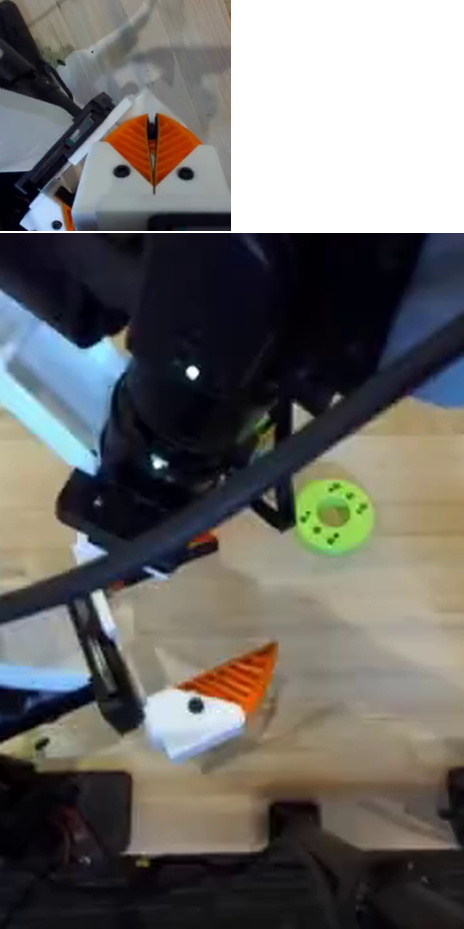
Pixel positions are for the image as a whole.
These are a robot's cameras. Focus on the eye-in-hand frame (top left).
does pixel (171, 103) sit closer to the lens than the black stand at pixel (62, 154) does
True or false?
False
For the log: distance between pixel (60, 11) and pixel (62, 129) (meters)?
It's about 0.248 m.
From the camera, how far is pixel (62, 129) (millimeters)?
Pixel (62, 129) sits about 187 mm away.
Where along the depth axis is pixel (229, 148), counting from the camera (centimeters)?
Depth: 35.9 cm.
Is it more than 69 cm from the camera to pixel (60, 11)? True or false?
False
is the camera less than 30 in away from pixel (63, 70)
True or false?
True
